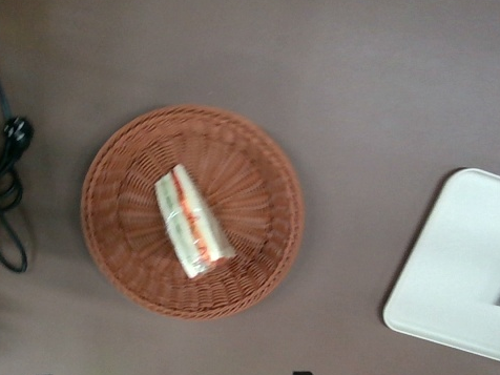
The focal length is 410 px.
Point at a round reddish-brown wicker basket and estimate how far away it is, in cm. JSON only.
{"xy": [243, 174], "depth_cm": 55.4}
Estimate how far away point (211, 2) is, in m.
0.50
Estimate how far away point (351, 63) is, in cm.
51.7
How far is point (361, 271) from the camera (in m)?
0.61
